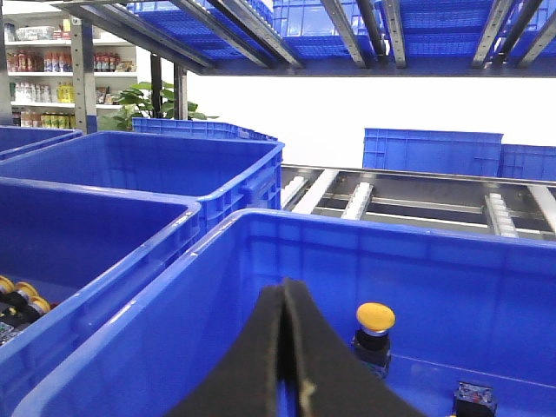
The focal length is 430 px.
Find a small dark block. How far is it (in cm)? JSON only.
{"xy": [475, 398], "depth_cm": 40.1}
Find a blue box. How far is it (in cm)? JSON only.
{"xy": [261, 224], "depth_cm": 49.3}
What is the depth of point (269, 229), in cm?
49.1
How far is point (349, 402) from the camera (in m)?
0.064
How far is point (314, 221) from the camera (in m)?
0.470
